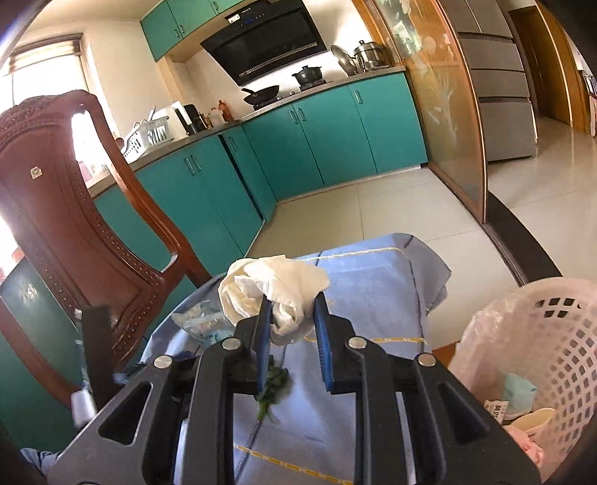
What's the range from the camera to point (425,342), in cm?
The camera is 19.4 centimeters from point (425,342).
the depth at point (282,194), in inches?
71.7 inches, roughly.
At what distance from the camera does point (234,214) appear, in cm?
Estimated at 128.5 centimeters.
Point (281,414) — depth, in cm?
The depth is 18.7 centimeters.
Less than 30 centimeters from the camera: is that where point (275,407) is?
yes
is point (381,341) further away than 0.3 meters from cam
no
